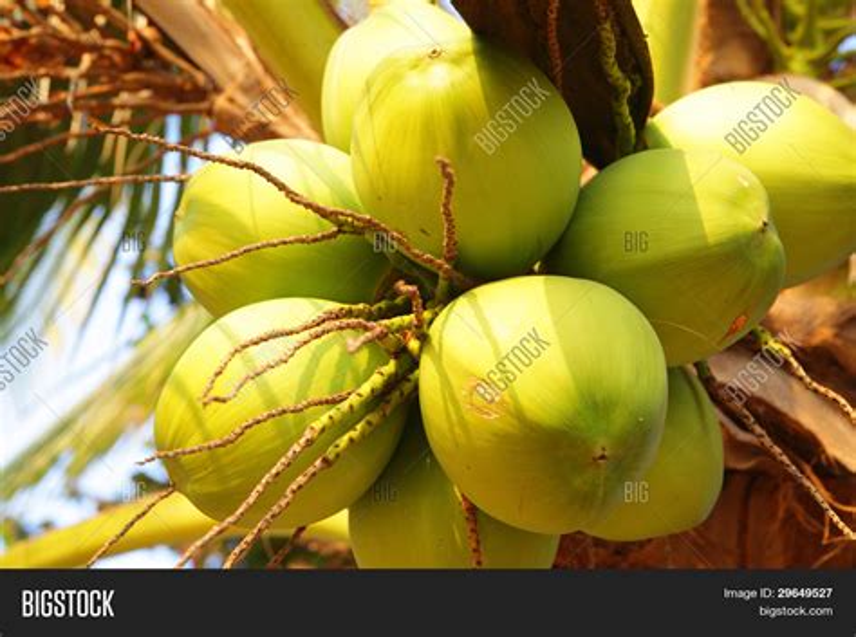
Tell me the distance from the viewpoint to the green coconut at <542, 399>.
1.35 m
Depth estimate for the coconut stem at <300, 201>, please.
1.43 m
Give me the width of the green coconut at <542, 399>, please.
0.19 m
